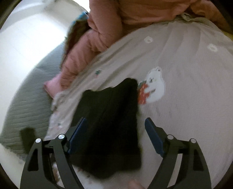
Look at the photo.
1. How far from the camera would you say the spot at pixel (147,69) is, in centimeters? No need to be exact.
22 centimeters
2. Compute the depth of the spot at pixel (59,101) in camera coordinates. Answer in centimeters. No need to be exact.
70 centimeters
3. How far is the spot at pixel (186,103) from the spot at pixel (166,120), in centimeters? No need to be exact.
5 centimeters
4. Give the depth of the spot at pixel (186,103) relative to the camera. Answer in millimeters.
116 millimeters
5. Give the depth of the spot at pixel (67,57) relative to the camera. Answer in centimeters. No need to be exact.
55 centimeters
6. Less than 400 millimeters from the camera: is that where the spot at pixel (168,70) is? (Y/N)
Y
